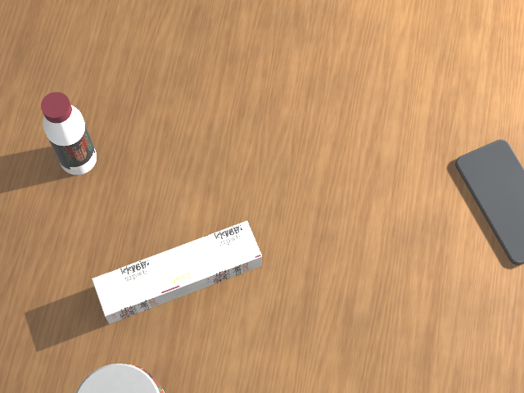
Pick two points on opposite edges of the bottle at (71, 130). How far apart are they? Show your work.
Real size ≈ 4.2 cm
Edge pixels: (50, 141), (85, 124)
Size in pixels = √((85 − 50)² + (141 − 124)²) = 39 px
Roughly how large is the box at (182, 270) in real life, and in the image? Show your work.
Real size ≈ 17.9 cm
Edge pixels: (100, 301), (255, 243)
Size in pixels = √((255 − 100)² + (301 − 243)²) = 165 px
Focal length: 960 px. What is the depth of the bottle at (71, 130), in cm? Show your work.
Distance from the camera = focal length × real size ÷ size in pixels = 960 × 4.2 ÷ 39 = 103.4 cm
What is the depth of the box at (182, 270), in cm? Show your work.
Distance from the camera = focal length × real size ÷ size in pixels = 960 × 17.9 ÷ 165 = 104.1 cm
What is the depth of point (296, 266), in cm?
108.1
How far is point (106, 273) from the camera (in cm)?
103.9
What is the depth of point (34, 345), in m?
1.047
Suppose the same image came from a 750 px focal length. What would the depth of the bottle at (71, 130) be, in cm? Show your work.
Distance from the camera = focal length × real size ÷ size in pixels = 750 × 4.2 ÷ 39 = 80.8 cm
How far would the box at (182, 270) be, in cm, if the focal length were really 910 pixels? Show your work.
Distance from the camera = focal length × real size ÷ size in pixels = 910 × 17.9 ÷ 165 = 98.7 cm
